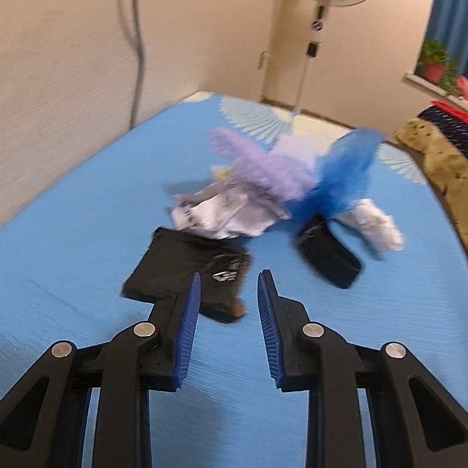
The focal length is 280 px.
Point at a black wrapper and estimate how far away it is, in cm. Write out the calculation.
Position in the image: (181, 270)
Endpoints: (141, 259), (242, 285)
Span in pixels = sqrt((242 - 141)**2 + (285 - 259)**2) = 104 px
Real span ~ 7.7 cm
Distance from the camera = focal length * real span / span in pixels = 280 * 7.7 / 104 = 20.7 cm
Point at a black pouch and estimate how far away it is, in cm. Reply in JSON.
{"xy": [329, 254], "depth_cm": 21.1}
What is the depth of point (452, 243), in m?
0.264
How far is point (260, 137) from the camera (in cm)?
40.9
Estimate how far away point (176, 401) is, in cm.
12.3
